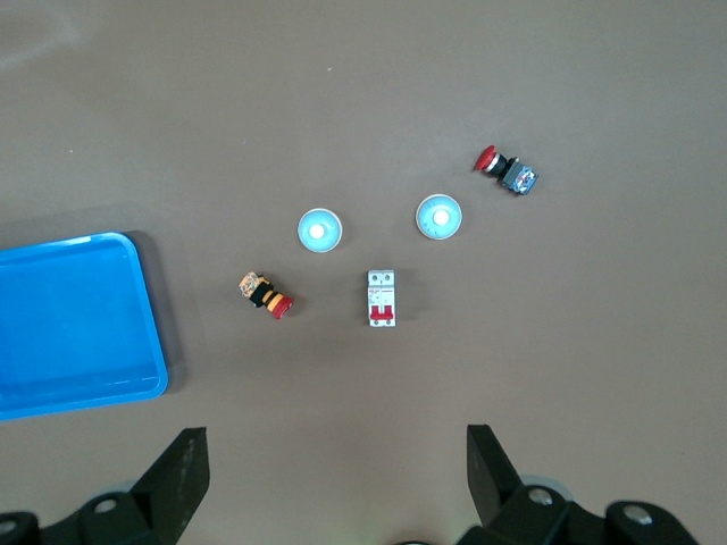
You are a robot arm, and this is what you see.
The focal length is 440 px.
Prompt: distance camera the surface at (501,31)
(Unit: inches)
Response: approximately 23.0 in

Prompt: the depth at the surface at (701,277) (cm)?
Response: approximately 62.0 cm

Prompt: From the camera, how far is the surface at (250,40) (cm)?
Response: approximately 60.9 cm

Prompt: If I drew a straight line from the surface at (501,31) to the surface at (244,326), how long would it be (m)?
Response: approximately 0.557 m

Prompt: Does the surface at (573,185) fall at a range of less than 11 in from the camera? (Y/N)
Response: N

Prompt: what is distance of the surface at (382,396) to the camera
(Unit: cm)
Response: approximately 68.3 cm

